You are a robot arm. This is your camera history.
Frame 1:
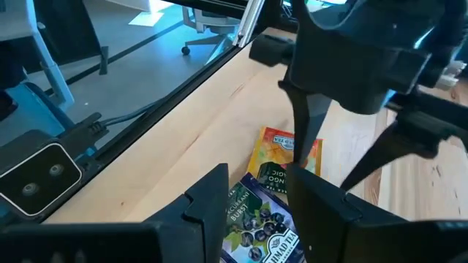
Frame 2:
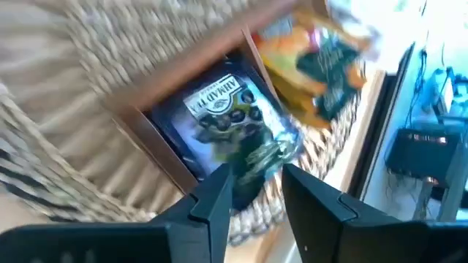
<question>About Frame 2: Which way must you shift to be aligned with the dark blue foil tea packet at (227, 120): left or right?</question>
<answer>Left</answer>
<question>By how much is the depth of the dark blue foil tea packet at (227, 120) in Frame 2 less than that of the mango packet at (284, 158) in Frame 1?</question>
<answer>0.094 meters</answer>
